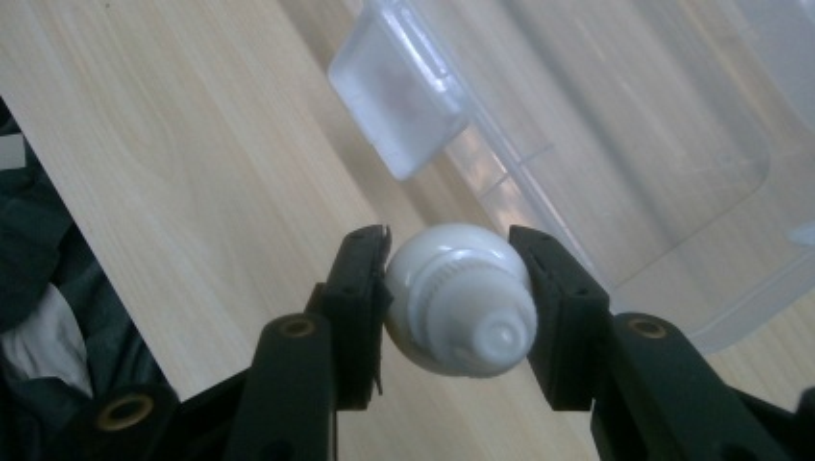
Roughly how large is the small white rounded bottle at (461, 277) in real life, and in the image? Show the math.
Real size ≈ 3.1 cm
Edges: (461, 223), (461, 375)
Size in the image = 375 − 223 = 152 px
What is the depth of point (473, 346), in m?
0.07
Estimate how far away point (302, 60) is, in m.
0.26
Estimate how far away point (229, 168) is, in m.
0.26
